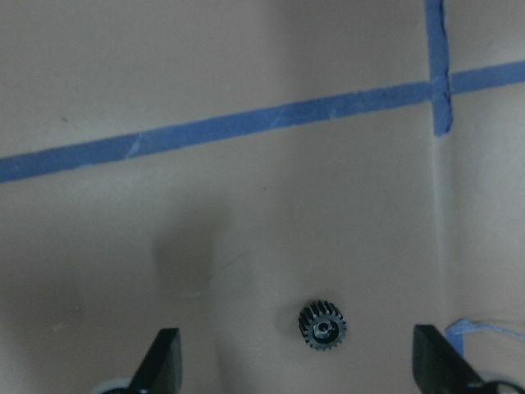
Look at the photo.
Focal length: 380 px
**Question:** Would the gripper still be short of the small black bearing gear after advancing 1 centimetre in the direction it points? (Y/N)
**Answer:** Y

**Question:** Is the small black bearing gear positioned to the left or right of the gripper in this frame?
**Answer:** Right

